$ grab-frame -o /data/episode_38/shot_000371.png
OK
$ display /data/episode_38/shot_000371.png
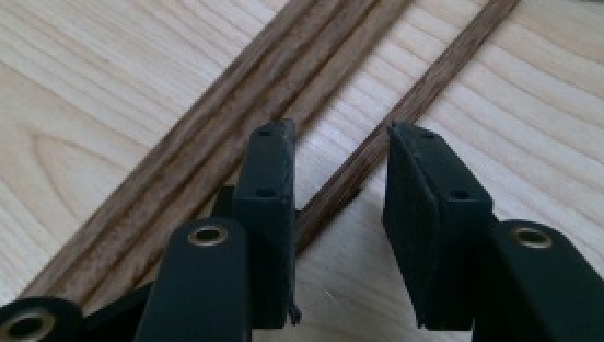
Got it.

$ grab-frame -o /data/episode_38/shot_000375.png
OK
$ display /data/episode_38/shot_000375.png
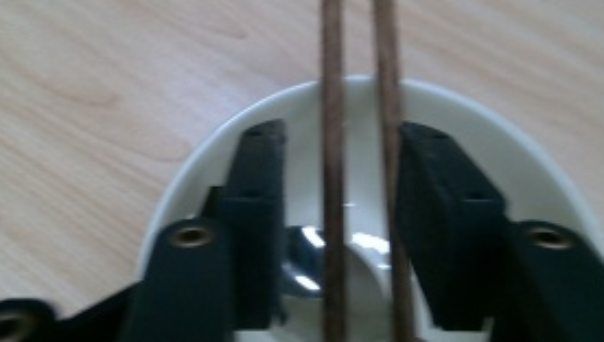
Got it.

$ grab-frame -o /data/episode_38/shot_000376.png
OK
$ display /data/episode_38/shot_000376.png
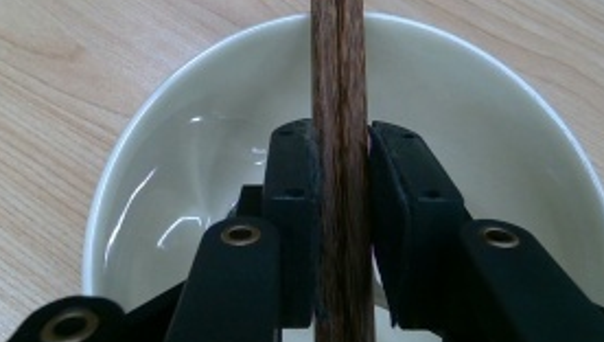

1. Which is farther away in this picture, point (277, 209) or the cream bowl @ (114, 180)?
The cream bowl @ (114, 180)
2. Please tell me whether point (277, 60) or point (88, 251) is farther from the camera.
Point (277, 60)
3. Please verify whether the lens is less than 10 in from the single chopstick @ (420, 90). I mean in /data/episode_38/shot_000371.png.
Yep
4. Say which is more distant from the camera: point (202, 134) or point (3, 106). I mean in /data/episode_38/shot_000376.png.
Point (3, 106)
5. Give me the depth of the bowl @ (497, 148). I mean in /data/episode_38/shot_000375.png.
5.5 in
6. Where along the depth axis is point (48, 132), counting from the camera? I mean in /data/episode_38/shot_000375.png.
7.8 in
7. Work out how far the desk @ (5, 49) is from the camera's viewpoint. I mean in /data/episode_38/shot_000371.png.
5.2 in
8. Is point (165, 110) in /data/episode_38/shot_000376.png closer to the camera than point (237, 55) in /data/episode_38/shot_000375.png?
Yep
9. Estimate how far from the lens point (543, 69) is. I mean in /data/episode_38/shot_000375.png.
9.1 in
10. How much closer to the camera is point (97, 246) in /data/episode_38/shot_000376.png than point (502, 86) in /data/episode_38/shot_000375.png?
5.0 in
